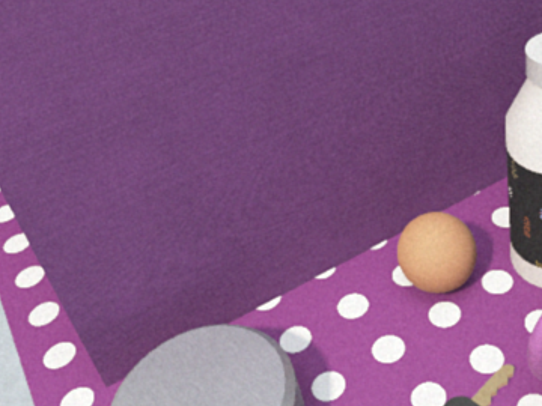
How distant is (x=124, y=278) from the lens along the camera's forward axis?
1.336 feet

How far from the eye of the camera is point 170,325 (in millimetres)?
437

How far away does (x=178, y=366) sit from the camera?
39.6cm

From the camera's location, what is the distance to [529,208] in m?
0.390

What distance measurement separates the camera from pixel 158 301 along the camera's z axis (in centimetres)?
42.5

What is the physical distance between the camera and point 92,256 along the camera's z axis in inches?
15.43

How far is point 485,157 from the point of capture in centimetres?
47.2
